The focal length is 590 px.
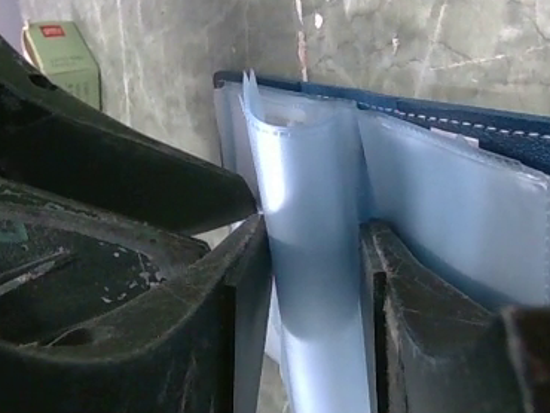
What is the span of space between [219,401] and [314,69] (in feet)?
0.326

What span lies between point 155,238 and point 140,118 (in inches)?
6.95

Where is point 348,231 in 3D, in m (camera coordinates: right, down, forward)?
(0.017, 0.005, 0.133)

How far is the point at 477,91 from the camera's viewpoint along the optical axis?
11.0 centimetres

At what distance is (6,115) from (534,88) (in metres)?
0.160

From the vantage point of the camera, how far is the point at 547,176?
9.7 centimetres

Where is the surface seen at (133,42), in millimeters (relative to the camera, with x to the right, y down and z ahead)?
(-70, -82, 293)

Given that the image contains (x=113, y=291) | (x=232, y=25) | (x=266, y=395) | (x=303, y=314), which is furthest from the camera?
(x=266, y=395)

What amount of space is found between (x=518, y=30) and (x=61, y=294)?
0.134 meters

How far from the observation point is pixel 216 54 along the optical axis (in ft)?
0.697

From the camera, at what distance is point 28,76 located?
0.199 metres

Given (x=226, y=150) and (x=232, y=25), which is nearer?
(x=232, y=25)

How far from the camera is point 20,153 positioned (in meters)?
0.196

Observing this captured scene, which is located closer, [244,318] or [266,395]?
[244,318]

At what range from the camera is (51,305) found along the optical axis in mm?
169

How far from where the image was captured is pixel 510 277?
0.107m

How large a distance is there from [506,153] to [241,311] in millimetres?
56

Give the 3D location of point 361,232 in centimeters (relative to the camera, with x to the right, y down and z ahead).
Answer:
(2.0, 0.6, 13.2)

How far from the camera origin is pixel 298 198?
0.414 feet

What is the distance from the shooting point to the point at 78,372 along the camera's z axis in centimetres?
4.6

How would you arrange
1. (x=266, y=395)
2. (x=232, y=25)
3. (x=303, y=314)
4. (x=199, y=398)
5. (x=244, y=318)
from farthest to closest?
(x=266, y=395)
(x=232, y=25)
(x=303, y=314)
(x=244, y=318)
(x=199, y=398)

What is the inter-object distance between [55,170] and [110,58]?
0.521ft

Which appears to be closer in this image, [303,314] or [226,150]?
[303,314]
